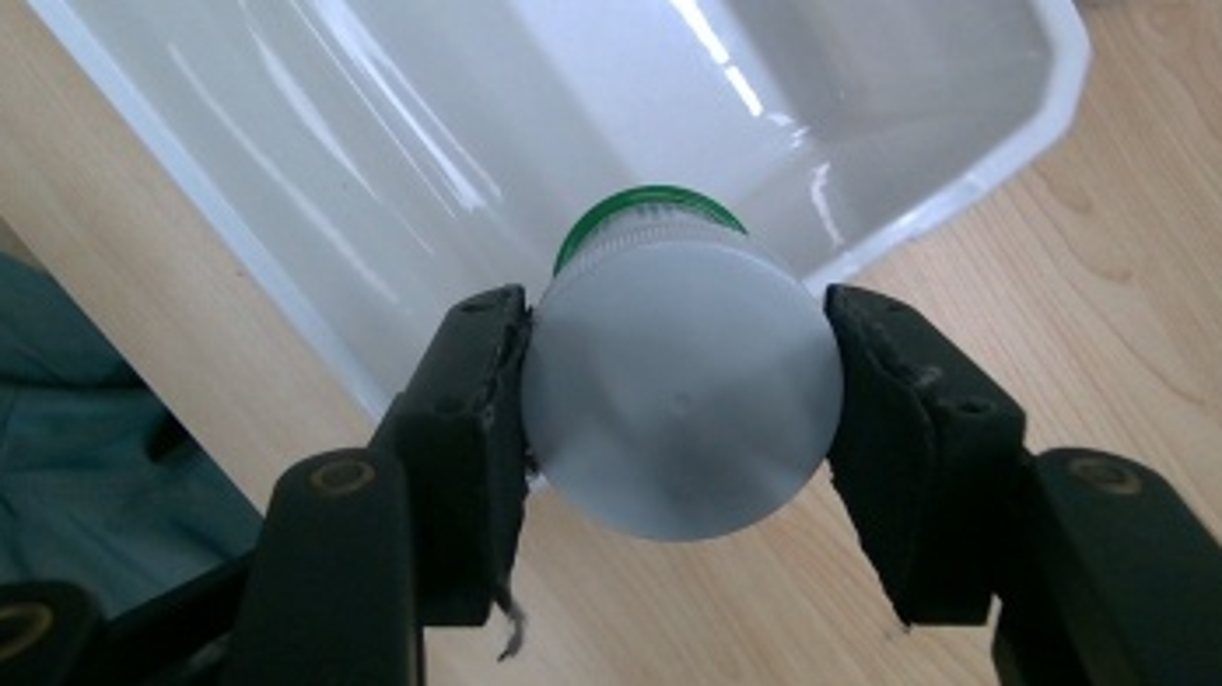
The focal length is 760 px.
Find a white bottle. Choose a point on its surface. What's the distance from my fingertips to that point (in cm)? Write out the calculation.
Where the fingertips would meet: pixel (675, 351), depth ≈ 11.2 cm
White bottle: pixel (681, 365), depth ≈ 8.7 cm
Forward = object depth − fingertip depth = 8.7 − 11.2 = -2.5 cm
Right of the fingertips ≈ -0.1 cm
Down from the fingertips ≈ 0.0 cm
Distance = √(forward² + right² + down²) = √((-2.5)² + (-0.1)² + 0.0²) = 2.5 cm
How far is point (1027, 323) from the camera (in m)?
0.302
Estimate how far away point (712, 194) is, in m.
0.291
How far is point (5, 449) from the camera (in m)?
0.431
